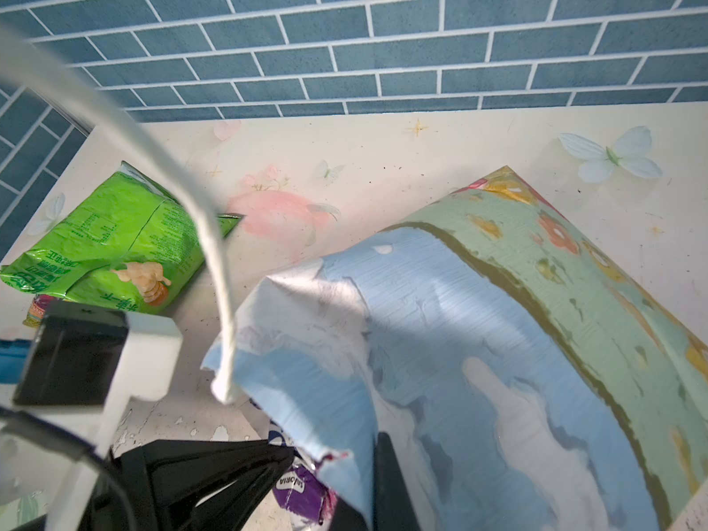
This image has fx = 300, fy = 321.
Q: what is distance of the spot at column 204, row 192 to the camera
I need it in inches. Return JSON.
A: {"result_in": 19.3}
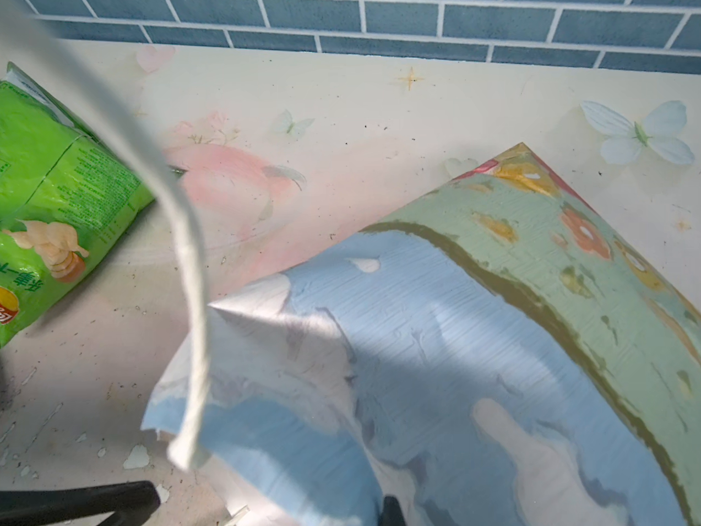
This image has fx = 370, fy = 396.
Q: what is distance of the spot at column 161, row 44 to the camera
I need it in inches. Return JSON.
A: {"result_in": 21.2}
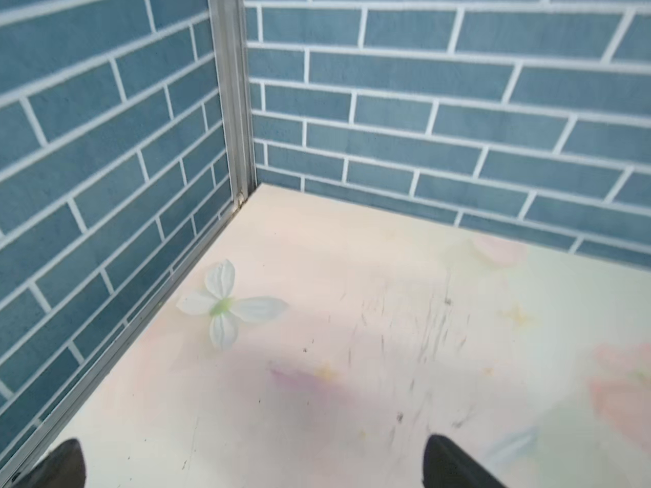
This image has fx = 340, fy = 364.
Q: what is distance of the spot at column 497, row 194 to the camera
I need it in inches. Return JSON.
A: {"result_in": 18.1}
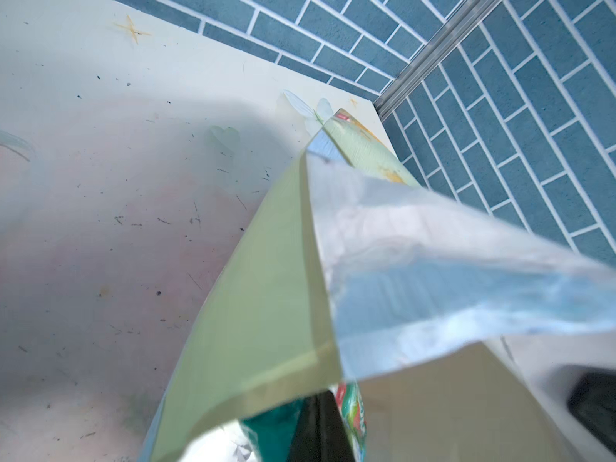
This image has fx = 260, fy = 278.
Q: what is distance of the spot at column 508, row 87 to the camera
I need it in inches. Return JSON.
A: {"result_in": 18.7}
